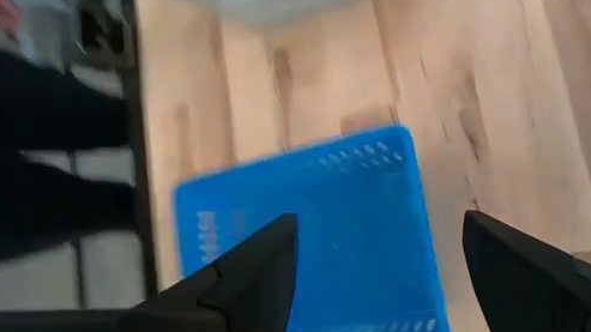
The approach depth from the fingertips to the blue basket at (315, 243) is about 5 in.
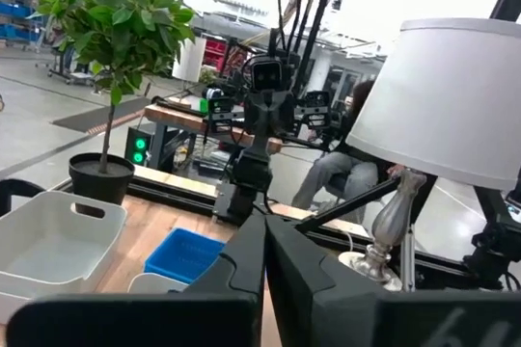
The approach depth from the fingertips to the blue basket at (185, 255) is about 13 in.
